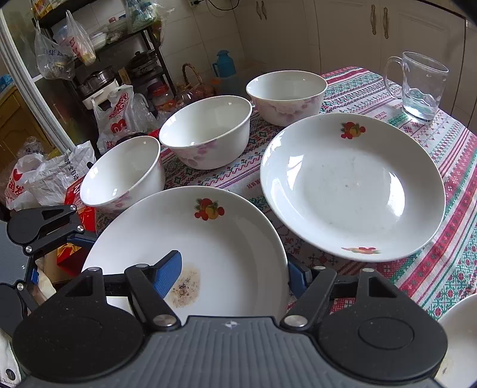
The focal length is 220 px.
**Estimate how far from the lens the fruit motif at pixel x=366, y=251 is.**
14.0 cm

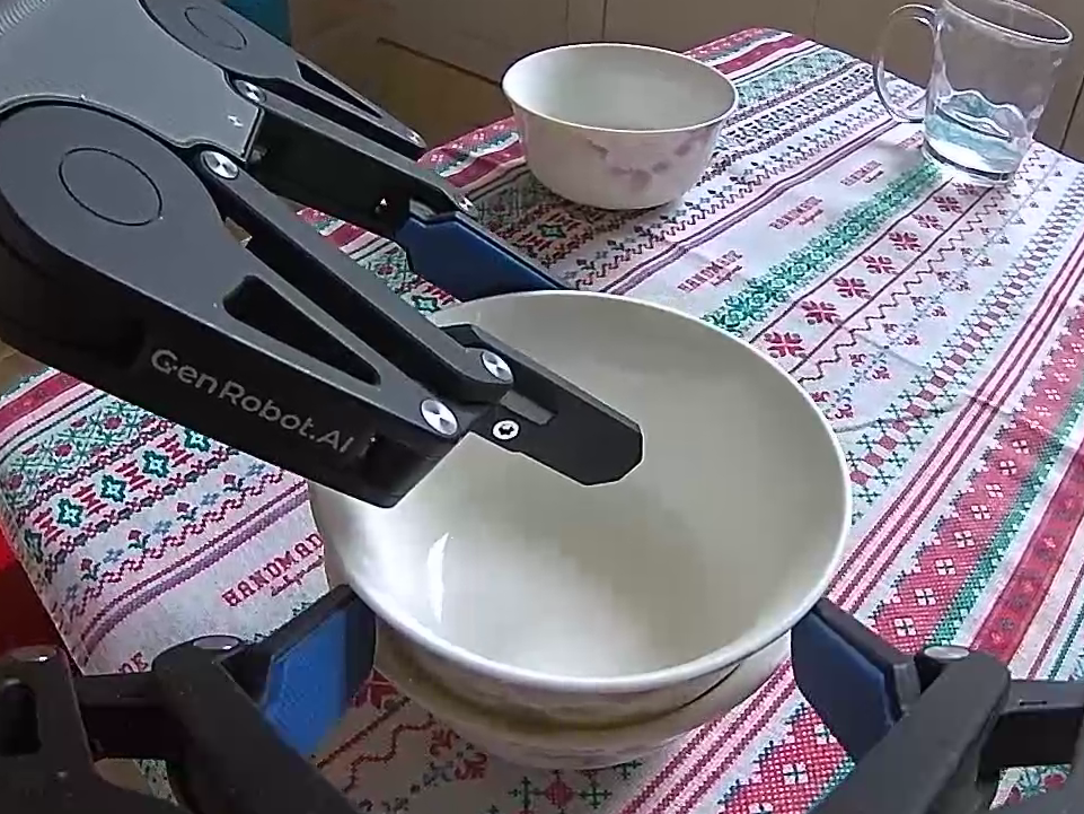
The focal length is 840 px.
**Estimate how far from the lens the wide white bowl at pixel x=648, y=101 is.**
41.2 cm

